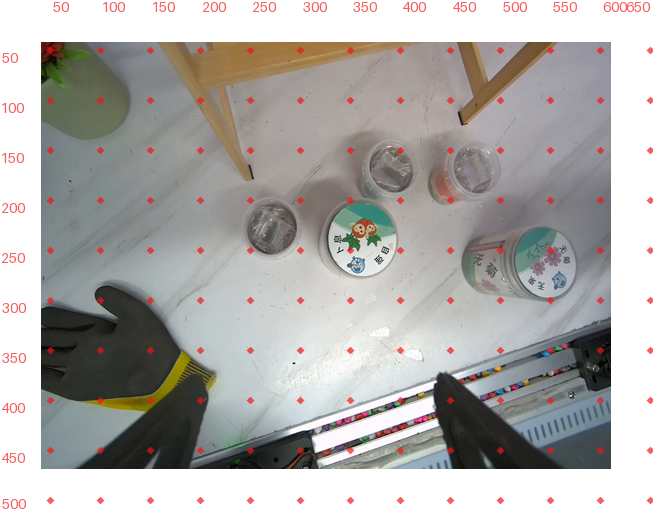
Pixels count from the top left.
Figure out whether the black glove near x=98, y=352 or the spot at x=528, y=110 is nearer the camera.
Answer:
black glove near x=98, y=352
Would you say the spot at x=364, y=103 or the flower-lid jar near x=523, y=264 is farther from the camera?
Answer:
spot at x=364, y=103
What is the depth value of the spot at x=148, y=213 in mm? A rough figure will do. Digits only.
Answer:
325
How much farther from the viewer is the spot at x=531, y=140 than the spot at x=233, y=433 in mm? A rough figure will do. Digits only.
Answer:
64
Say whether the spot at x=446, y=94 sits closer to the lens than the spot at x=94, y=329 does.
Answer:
No
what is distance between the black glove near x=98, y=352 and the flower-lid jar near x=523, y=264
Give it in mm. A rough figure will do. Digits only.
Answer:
509
